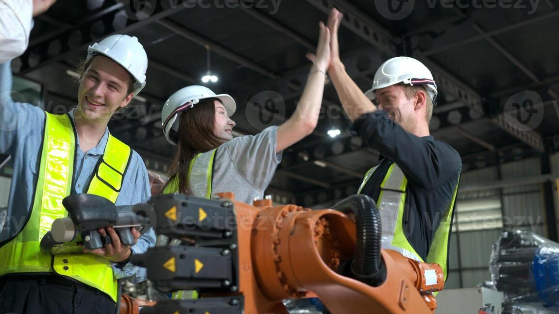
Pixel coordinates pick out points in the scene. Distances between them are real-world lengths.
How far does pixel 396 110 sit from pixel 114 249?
1.72 metres

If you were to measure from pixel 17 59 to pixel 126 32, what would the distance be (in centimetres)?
266

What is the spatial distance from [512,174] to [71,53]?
16364mm

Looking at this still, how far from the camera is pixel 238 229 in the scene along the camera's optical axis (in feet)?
5.71

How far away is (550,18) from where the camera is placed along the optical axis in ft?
45.1

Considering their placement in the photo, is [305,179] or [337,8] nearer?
[337,8]

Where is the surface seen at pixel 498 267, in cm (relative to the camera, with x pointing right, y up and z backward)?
(256, -130, -803)

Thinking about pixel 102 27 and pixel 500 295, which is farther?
pixel 102 27

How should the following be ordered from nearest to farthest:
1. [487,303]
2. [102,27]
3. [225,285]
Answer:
[225,285]
[487,303]
[102,27]

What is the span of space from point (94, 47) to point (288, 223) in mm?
1578

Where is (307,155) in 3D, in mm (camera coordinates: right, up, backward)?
(888, 52, -21204)

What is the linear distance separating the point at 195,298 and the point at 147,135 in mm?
16691

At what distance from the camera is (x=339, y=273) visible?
1970mm

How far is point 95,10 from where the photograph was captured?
11.8 m

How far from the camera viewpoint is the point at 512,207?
23.4 meters

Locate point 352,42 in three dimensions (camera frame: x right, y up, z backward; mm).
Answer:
(1534, 2413, -13995)

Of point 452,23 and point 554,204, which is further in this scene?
point 554,204

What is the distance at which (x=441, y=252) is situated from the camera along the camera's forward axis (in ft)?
10.0

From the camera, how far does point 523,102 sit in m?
17.7

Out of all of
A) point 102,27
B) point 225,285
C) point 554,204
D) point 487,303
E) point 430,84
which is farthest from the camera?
point 554,204

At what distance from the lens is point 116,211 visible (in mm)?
2257

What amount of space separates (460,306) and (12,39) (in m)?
5.57

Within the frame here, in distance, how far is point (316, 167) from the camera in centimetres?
2425
